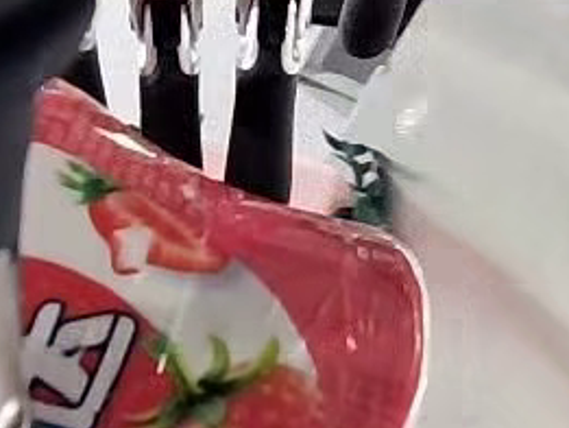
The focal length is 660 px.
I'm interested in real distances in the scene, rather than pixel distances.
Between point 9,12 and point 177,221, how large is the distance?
0.058 metres

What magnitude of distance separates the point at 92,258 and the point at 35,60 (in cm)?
5.3

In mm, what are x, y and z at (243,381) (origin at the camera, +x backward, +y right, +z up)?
(-105, -7, -25)

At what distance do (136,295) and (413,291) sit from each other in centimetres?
4.3

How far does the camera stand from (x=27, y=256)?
101mm

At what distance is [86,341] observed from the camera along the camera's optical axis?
0.101m

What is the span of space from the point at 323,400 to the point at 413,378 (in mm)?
14

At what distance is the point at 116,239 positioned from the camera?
104mm

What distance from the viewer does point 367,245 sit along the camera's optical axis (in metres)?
0.110

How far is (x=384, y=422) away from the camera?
4.19 inches

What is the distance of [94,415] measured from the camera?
101 mm

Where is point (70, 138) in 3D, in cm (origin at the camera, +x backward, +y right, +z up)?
(-10.8, -3.6, 1.3)

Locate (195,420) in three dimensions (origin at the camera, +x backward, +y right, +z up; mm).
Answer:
(-103, -14, -31)

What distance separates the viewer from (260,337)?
0.106 metres

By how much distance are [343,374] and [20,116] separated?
67mm

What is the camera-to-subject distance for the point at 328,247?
0.109 meters

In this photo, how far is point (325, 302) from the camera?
107mm
